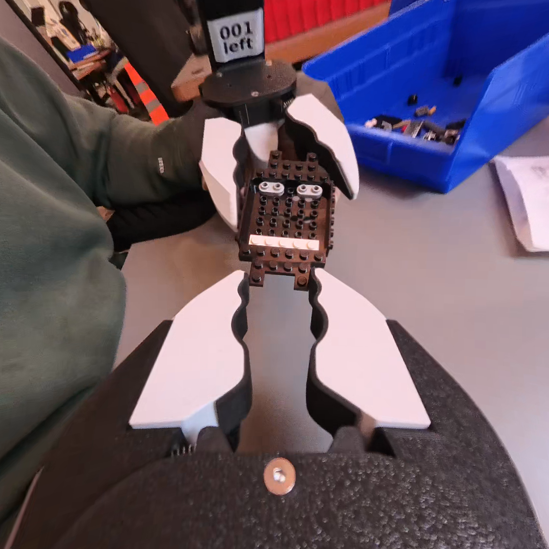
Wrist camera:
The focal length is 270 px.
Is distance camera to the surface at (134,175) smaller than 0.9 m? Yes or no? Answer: yes
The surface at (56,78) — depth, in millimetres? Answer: around 649 mm
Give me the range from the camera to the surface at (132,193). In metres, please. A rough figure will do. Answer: around 0.37 m
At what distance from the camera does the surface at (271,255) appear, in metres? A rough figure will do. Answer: around 0.15 m
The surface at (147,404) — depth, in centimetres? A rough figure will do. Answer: around 6 cm
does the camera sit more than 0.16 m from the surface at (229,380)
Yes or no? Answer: no
